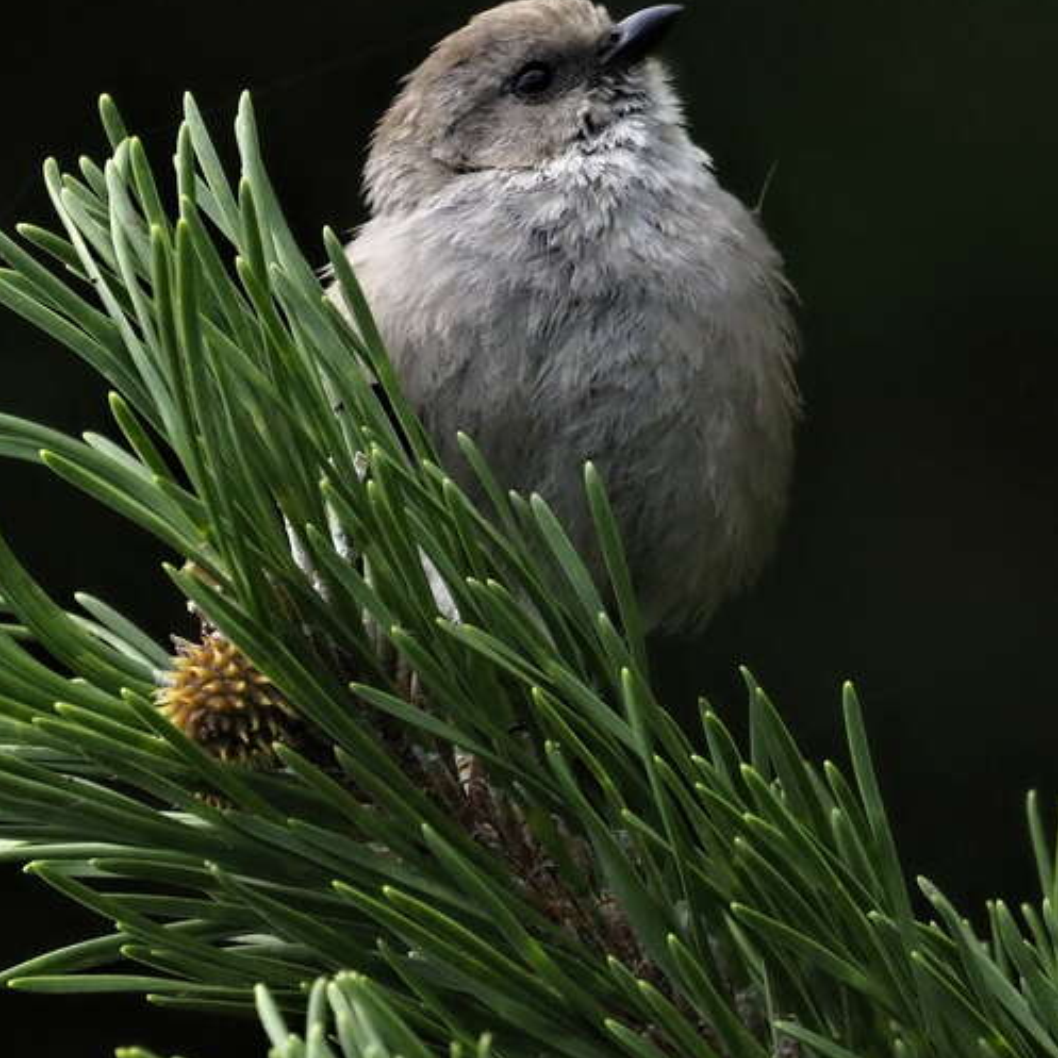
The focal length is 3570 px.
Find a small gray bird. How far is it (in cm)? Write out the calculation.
Pixel: (586, 294)
Edge pixels: (465, 26), (726, 594)
Span in pixels = √((726 − 465)² + (594 − 26)²) = 625 px
Real span ≈ 5.1 cm
Depth = focal length × real span / span in pixels = 3570 × 5.1 / 625 = 29.1 cm
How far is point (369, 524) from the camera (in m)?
0.192
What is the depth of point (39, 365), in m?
0.326
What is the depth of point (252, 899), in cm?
18.8
